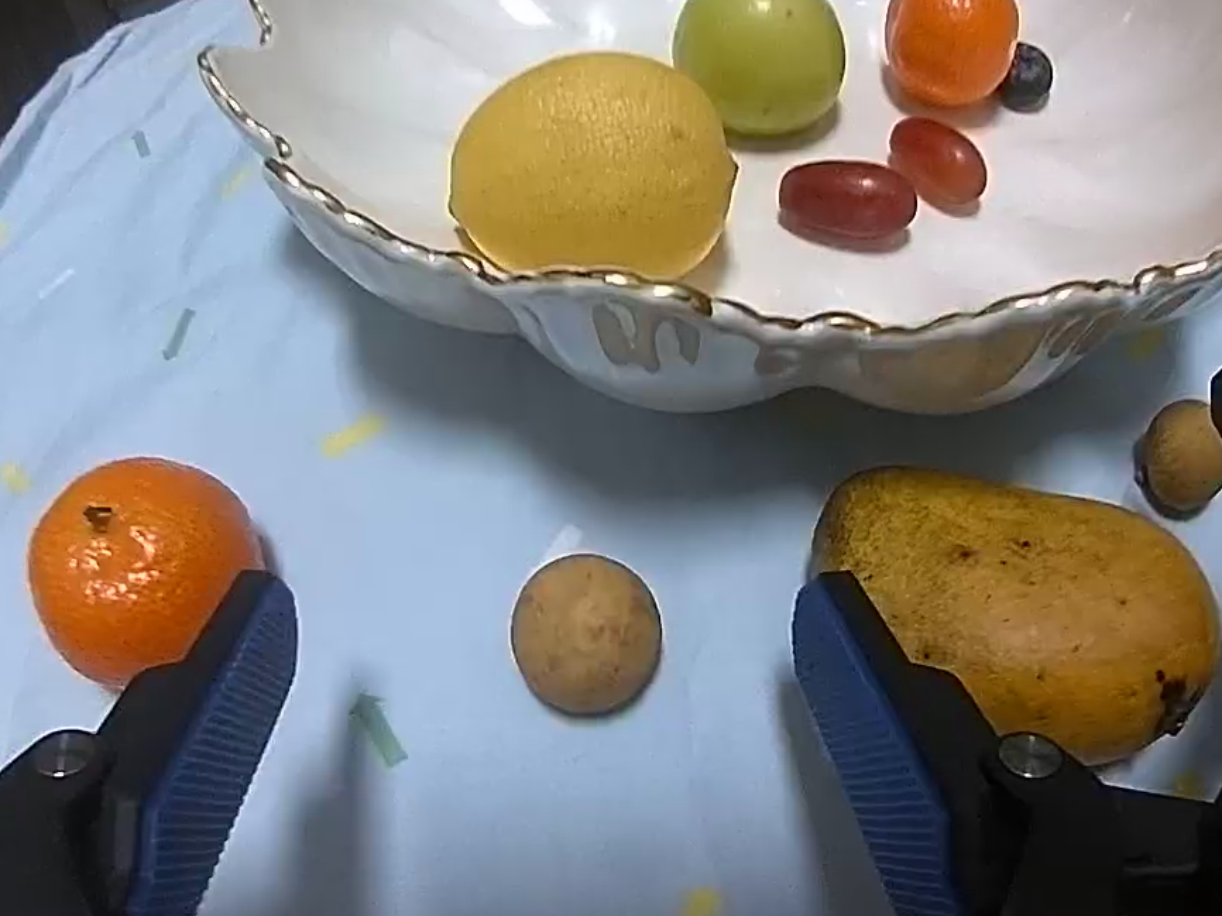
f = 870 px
To move the blue cloth at (409,880) closer to the middle of the picture, which way would it have to go, left or right?
Answer:
right
In a left-right flipped copy of this picture, which side would the loose mandarin at (134,562) be on relative to the mango, left or right?
Answer:
right
To centre the loose mandarin at (134,562) in view, should the wrist camera pan left or right?
Answer:
left
Camera's view: is leftward or rightward the way to push the mango so it ends up touching the small brown round fruit at (586,631)?
Answer:
leftward
